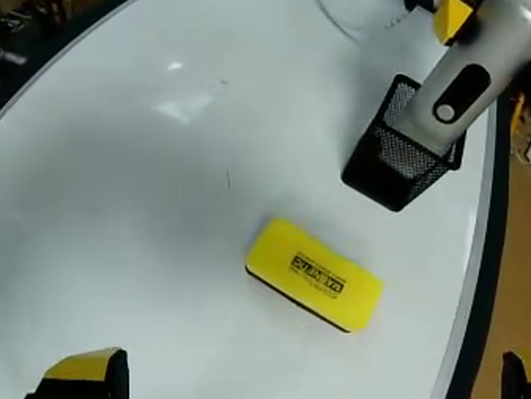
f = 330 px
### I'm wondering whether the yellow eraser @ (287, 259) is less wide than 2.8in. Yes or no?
Yes.

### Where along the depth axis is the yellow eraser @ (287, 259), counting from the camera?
Around 25.8cm.

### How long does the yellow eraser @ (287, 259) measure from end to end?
Around 11.0cm.

